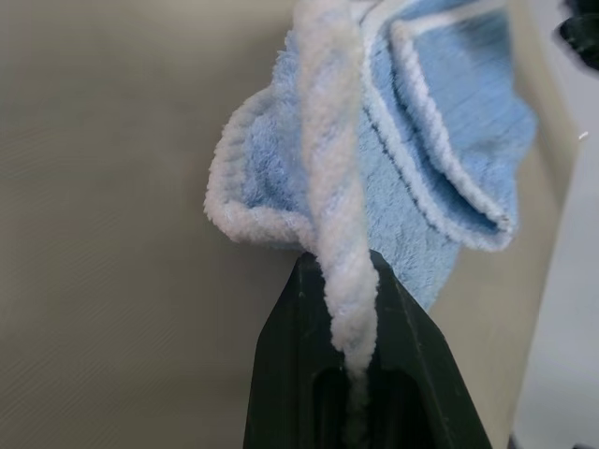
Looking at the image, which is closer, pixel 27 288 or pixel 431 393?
pixel 431 393

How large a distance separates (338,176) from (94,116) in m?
0.067

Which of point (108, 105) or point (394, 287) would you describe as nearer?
point (394, 287)

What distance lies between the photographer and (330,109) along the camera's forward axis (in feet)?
0.204

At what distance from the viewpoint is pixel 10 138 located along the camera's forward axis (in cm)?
7.8

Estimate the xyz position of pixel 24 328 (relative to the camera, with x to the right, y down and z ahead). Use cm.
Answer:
(-5.8, 2.2, 7.7)

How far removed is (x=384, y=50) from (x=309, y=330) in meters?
0.103

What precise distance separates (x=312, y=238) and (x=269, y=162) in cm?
3.2

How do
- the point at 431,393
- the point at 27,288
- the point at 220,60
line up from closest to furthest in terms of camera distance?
the point at 431,393, the point at 27,288, the point at 220,60

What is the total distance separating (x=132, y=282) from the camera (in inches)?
3.55

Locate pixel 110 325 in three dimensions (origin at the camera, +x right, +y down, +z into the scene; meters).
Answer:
(-0.044, 0.023, 0.086)

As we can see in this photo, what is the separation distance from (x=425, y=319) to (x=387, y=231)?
5.2 centimetres

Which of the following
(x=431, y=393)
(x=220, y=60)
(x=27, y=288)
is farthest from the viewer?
(x=220, y=60)

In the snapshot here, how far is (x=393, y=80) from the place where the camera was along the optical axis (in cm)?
12.5

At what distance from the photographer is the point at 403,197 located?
0.124 m

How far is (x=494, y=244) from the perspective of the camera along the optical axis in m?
0.142

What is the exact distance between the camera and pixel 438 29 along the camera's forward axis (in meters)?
0.144

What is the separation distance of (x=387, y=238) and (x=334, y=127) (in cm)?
6.1

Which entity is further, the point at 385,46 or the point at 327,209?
the point at 385,46

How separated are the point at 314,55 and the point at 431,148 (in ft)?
0.255

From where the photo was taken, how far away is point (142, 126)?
0.317 feet

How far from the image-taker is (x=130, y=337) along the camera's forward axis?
88mm

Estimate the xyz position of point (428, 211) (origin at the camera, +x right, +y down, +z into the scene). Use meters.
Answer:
(0.044, -0.005, 0.126)
